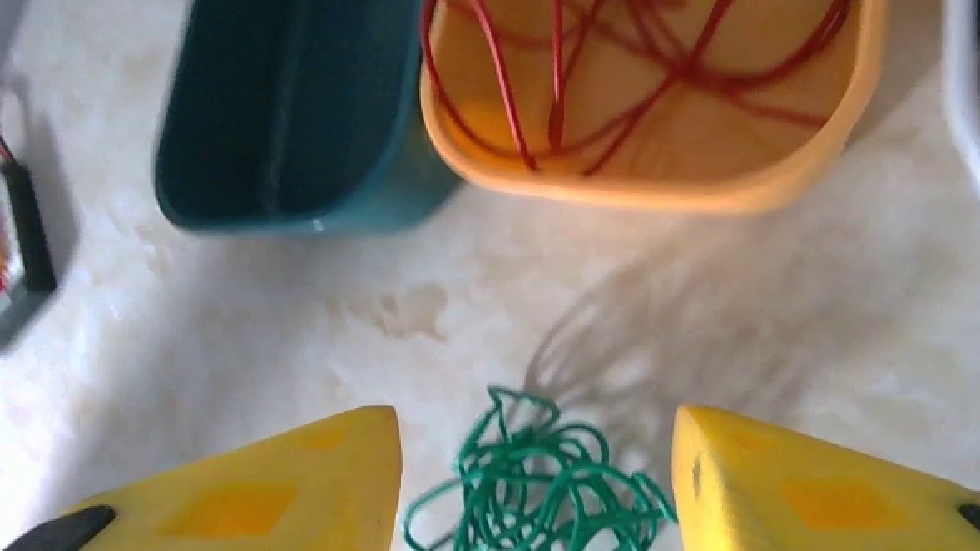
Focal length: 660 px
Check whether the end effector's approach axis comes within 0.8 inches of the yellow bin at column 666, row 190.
no
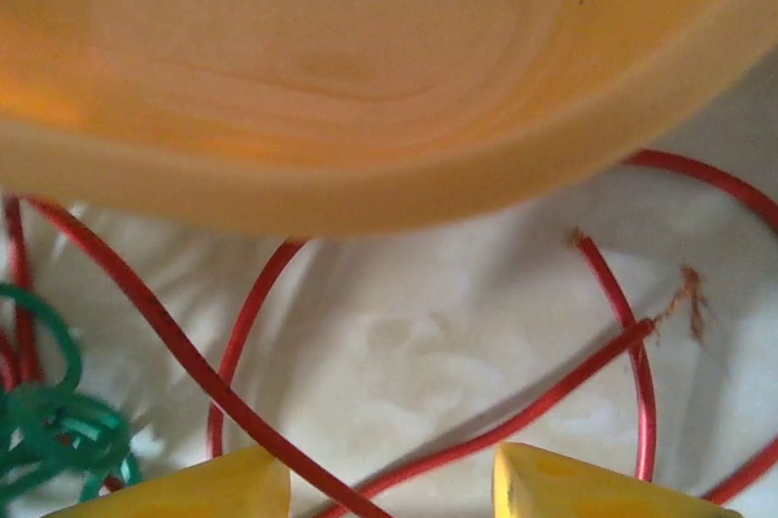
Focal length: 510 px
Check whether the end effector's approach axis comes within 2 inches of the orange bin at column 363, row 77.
no
